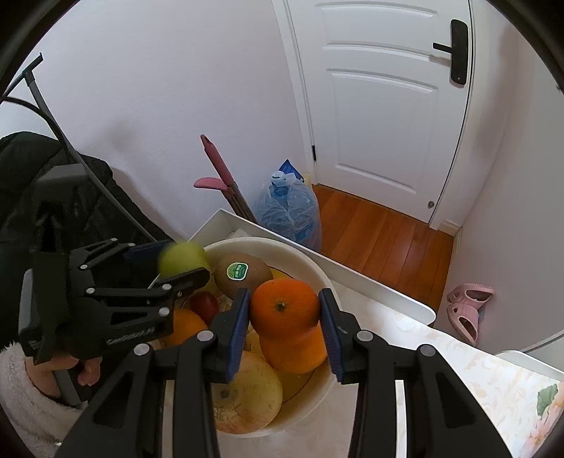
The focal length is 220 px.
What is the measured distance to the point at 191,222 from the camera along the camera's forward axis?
2.494ft

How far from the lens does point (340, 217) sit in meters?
1.185

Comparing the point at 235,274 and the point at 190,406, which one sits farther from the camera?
the point at 235,274

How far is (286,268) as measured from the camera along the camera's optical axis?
21.8cm

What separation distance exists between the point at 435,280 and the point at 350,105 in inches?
36.34

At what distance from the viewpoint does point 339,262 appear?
1.033 metres

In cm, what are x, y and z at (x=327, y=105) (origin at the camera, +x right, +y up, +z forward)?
(21.3, 64.6, 87.4)

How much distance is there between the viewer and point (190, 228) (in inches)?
30.27

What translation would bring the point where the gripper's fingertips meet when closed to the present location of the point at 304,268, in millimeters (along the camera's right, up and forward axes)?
(19, 9, 73)

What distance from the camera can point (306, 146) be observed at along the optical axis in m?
1.155

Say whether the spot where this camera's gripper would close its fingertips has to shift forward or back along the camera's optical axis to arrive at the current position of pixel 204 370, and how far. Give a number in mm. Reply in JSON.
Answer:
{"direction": "back", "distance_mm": 66}

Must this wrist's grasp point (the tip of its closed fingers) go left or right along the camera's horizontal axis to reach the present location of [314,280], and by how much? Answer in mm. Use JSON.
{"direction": "right", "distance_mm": 28}

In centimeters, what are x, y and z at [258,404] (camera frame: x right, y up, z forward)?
(-1.6, -10.7, 11.1)

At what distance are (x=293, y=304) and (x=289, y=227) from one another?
0.682 m

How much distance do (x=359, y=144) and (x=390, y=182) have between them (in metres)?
0.262

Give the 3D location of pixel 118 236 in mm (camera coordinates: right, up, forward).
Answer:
(-364, 8, 380)

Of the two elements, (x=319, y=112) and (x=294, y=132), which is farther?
(x=294, y=132)

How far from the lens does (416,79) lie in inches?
20.75

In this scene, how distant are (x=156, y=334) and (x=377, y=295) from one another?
18.0cm

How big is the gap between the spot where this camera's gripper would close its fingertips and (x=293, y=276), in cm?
8.7

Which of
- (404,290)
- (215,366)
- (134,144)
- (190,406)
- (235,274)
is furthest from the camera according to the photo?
(404,290)

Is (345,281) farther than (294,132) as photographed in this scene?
No

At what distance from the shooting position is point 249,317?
4.43 inches

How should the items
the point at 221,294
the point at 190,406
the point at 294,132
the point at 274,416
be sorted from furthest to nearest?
the point at 294,132, the point at 221,294, the point at 274,416, the point at 190,406

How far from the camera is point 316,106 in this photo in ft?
2.998

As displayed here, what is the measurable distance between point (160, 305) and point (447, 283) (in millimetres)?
1122

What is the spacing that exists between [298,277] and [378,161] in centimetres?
99.0
